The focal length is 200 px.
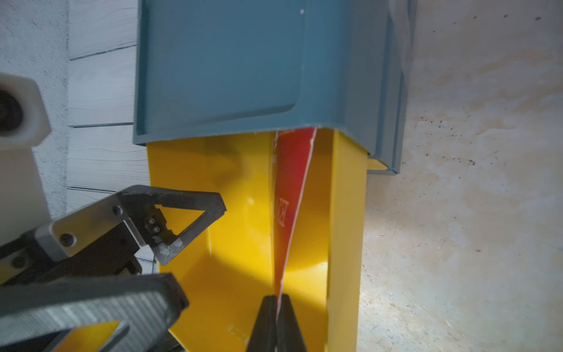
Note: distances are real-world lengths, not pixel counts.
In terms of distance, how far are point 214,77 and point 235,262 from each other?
0.568 feet

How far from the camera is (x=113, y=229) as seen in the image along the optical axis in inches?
5.57

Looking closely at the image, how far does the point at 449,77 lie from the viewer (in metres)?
0.215

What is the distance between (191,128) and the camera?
0.113 m

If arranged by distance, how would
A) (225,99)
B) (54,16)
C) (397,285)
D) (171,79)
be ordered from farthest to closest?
(54,16)
(397,285)
(171,79)
(225,99)

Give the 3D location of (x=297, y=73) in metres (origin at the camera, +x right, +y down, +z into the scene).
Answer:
(0.008, -0.040, 0.076)

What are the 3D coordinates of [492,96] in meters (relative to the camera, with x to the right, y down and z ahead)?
(0.213, -0.083, 0.196)

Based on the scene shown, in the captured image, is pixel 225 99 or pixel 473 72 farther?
pixel 473 72

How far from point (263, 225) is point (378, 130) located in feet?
0.408

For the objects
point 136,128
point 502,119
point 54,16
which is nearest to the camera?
point 136,128

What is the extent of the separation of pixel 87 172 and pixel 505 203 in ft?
2.481

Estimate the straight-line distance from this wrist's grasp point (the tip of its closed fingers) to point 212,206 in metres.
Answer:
0.089

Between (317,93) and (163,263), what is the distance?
0.567ft

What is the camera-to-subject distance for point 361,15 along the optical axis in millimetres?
76

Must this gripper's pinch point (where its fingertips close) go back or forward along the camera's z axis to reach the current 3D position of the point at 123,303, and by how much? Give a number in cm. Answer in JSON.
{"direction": "back", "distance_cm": 3.3}

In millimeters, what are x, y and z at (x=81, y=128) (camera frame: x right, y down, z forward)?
(-463, -125, 465)

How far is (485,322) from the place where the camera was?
199mm

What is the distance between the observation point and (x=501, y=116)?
7.57 inches

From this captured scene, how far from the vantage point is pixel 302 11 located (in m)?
0.075

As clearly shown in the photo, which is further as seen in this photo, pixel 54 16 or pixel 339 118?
pixel 54 16

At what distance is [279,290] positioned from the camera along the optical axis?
0.273ft

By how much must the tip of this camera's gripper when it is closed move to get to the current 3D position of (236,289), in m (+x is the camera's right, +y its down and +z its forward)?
(-0.044, 0.051, 0.111)

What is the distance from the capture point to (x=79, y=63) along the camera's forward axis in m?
0.441

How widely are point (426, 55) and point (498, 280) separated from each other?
234 millimetres

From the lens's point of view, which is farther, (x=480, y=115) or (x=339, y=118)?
(x=480, y=115)

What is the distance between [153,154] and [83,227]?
77mm

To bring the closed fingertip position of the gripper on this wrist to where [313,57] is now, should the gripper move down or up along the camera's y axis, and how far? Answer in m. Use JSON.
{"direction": "up", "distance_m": 0.093}
